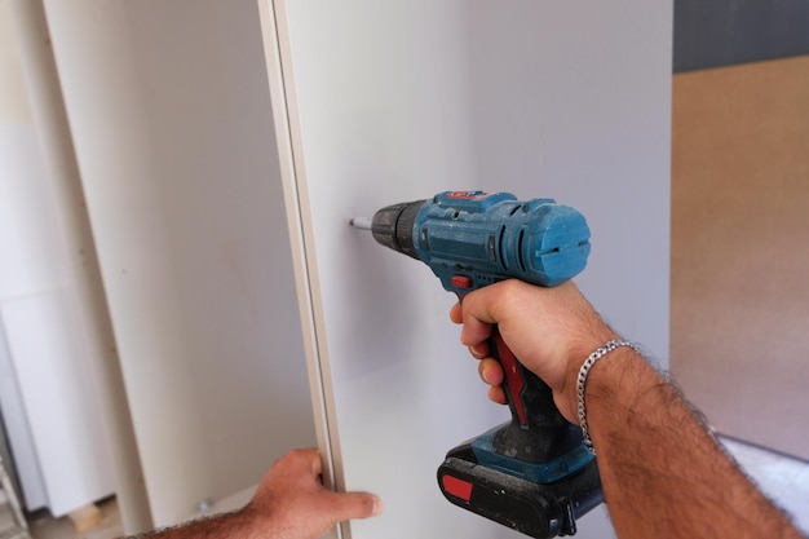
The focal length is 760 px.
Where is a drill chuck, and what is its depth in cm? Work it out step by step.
Location: (397, 226)
Endpoints: (392, 248), (405, 202)
Apparent size = √((405 − 392)² + (248 − 202)²) = 48 px
Physical size ≈ 3.5 cm
Depth = focal length × physical size / apparent size = 760 × 3.5 / 48 = 55.4 cm
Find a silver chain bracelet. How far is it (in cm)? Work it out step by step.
Location: (583, 381)
Endpoints: (582, 442), (609, 341)
Apparent size = √((609 − 582)² + (442 − 341)²) = 105 px
Physical size ≈ 6.7 cm
Depth = focal length × physical size / apparent size = 760 × 6.7 / 105 = 48.5 cm
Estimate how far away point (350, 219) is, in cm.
55.7
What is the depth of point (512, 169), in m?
0.67
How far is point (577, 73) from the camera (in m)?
0.71
